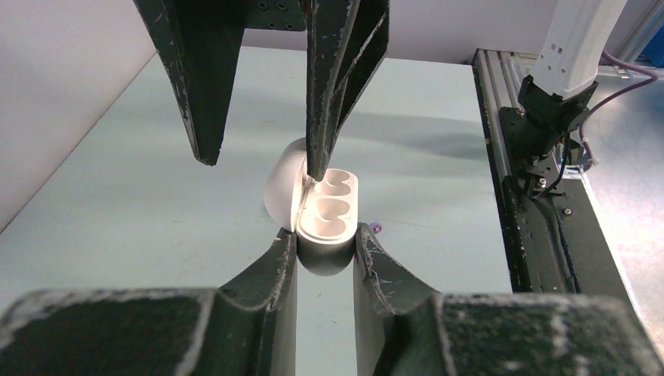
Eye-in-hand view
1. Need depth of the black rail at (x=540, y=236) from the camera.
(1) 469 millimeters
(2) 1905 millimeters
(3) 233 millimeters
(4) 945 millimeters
(1) 469 millimeters
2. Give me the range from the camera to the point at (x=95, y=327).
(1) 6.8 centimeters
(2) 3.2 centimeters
(2) 3.2 centimeters
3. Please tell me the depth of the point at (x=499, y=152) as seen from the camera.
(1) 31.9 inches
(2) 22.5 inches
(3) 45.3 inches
(2) 22.5 inches
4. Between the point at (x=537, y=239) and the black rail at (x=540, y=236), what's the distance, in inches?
0.3 inches.
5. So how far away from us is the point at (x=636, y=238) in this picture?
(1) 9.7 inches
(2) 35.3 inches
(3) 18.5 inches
(3) 18.5 inches
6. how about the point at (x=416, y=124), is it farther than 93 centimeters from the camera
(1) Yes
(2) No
(2) No
